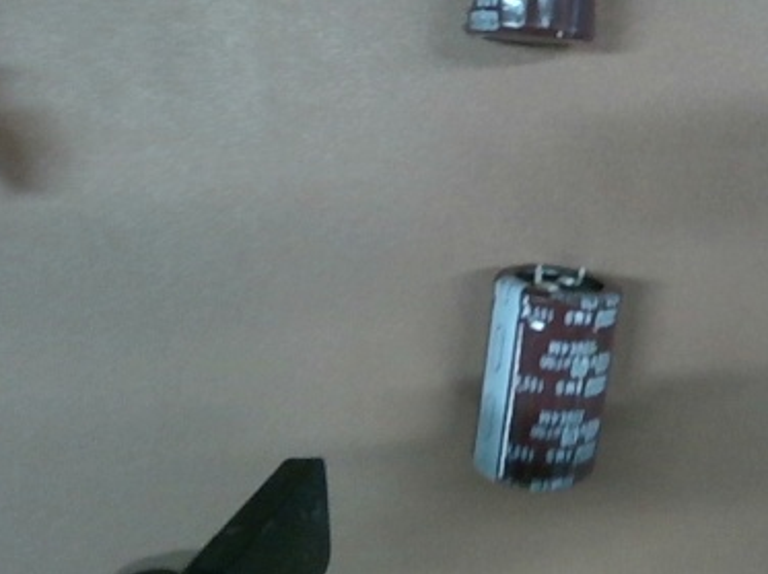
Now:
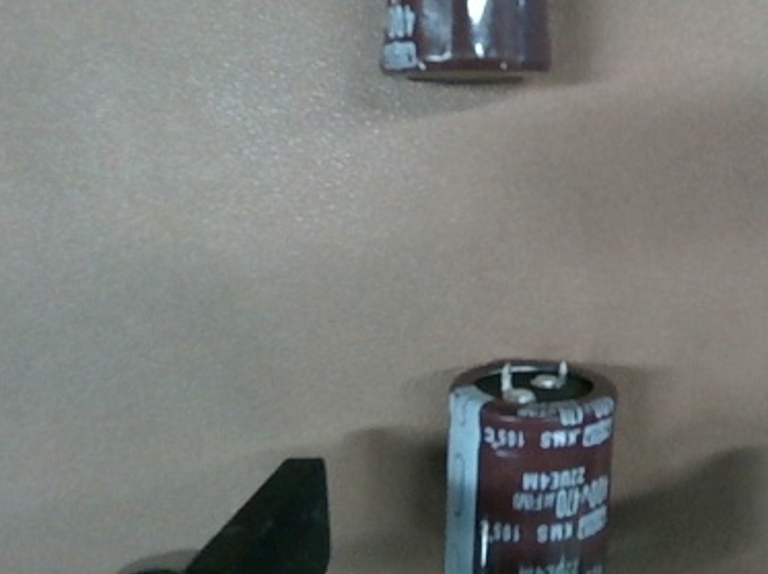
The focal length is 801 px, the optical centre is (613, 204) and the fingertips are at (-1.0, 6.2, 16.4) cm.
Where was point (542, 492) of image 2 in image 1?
[562, 357]
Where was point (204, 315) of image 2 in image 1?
[299, 210]
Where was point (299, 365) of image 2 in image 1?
[370, 256]
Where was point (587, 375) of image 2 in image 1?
[600, 279]
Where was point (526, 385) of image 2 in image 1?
[552, 281]
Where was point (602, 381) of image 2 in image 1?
[611, 285]
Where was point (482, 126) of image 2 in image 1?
[532, 79]
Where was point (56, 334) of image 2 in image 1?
[178, 215]
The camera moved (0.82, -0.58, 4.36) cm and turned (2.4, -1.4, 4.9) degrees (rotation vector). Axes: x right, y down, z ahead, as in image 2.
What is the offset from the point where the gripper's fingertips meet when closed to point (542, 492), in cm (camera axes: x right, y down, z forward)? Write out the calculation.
Match in image 1: (562, 357)
Lens distortion: small
Corrected for the turn = (562, 357) rotated by (-2.4, 1.4, -4.9) degrees = (596, 395)
Shift in y = 395 - 492 = -97 px
Pixels from centre = 395 - 204 = 191 px
Depth = (focal length × move down - pixels from centre × move ahead) / shift = (801 × (-0.58) - 191 × 4.36) / (-97) = (-464.58 - 832.76) / (-97) = -1297.34 / (-97) = 13.4 cm
Right of the camera = (x - centre x) × depth / focal length = (542 - 613) × 13.4 / 801 = -1.2 cm
Down from the camera = (y - centre y) × depth / focal length = (492 - 204) × 13.4 / 801 = 4.8 cm
Offset = (right, down, depth) - fingertips = (-1.2, 4.8, 13.4) - (-1.0, 6.2, 16.4) = (-0.2, -1.4, -3.0) cm
Between the fingers? maybe
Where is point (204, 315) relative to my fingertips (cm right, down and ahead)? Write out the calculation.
Match in image 1: (299, 210)
Lens distortion: small
Corrected for the turn = (299, 210) rotated by (-2.4, 1.4, -4.9) degrees = (324, 269)
Shift in x = 324 - 204 = 120 px
Pixels from centre = 324 - 613 = -289 px
Depth = (focal length × move right - pixels from centre × move ahead) / shift = (801 × 0.82 - (-289) × 4.36) / 120 = (656.82 - (-1260.04)) / 120 = 1916.86 / 120 = 16.0 cm
Right of the camera = (x - centre x) × depth / focal length = (204 - 613) × 16.0 / 801 = -8.2 cm
Down from the camera = (y - centre y) × depth / focal length = (315 - 204) × 16.0 / 801 = 2.2 cm
Offset = (right, down, depth) - fingertips = (-8.2, 2.2, 16.0) - (-1.0, 6.2, 16.4) = (-7.2, -4.0, -0.4) cm
Between the fingers? no
